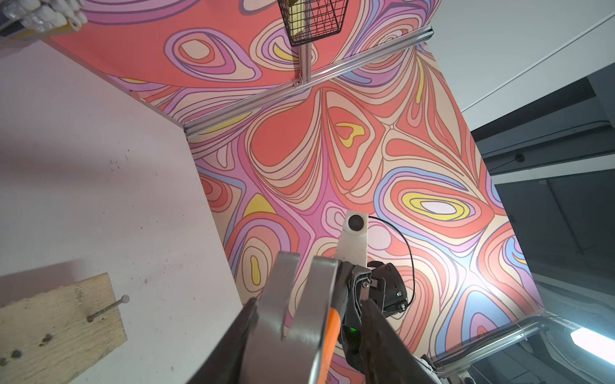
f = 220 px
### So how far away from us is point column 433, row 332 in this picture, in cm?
Approx. 72.3 cm

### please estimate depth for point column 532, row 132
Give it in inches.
Approx. 85.9 in

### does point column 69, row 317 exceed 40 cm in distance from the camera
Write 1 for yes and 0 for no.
0

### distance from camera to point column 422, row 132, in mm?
Approx. 782 mm

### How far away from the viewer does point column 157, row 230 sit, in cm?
Approx. 42.3 cm

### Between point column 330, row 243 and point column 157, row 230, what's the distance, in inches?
Approx. 19.9 in

